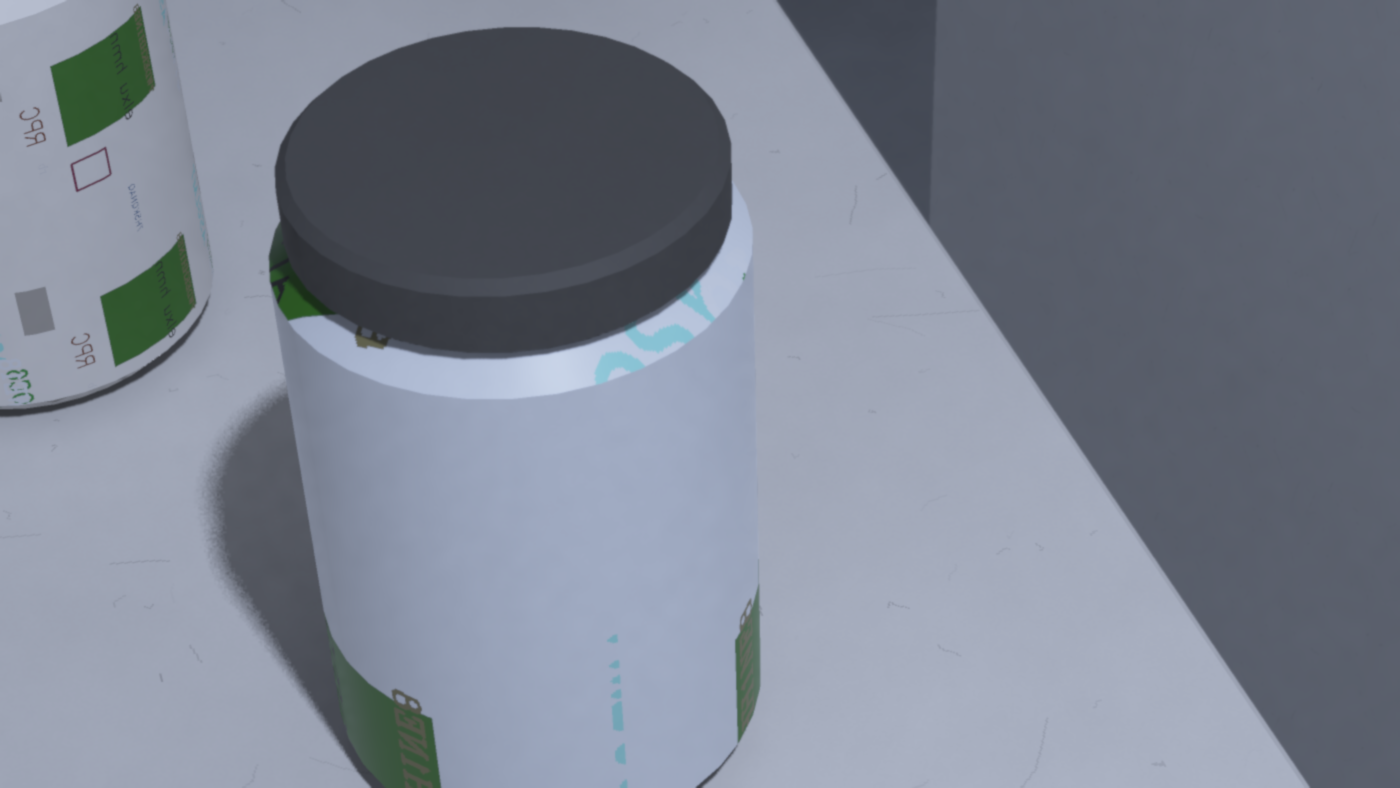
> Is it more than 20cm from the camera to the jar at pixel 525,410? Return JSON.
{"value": true}
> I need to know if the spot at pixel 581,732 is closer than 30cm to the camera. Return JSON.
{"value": false}
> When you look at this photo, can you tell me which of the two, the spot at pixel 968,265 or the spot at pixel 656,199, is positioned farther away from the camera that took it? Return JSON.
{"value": "spot at pixel 968,265"}
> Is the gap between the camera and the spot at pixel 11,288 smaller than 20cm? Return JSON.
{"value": false}
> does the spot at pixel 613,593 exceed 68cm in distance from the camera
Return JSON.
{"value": false}
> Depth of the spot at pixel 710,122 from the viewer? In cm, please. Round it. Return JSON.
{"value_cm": 45}
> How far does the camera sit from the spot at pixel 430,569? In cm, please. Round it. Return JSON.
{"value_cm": 46}
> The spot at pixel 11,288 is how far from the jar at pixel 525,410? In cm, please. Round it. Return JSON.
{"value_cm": 19}
